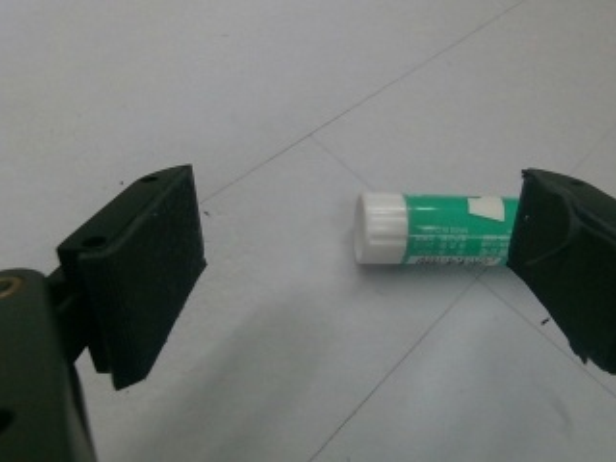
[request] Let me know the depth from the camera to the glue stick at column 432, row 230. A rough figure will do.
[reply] Somewhere near 14 cm.
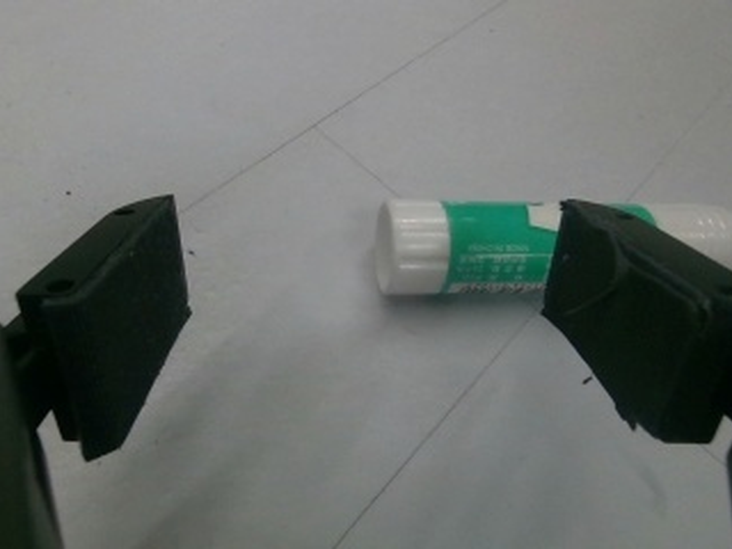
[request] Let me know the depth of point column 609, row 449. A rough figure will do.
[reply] Somewhere near 13 cm.
